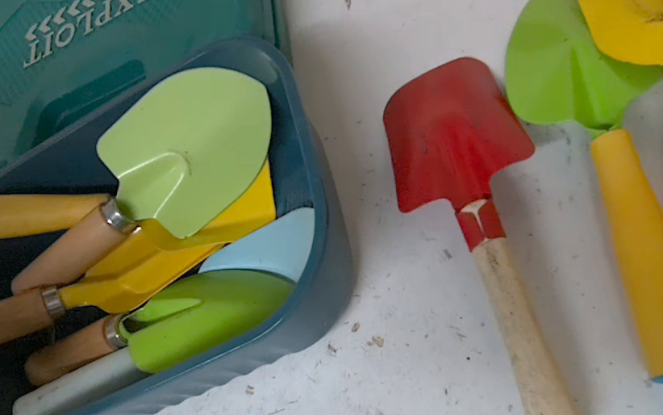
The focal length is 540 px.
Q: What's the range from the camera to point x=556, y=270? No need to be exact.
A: 10in
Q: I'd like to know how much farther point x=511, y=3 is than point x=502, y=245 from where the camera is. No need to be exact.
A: 3in
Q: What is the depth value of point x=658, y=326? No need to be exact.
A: 8in
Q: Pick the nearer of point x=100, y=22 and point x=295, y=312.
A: point x=295, y=312
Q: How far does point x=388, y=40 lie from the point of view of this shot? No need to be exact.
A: 14in
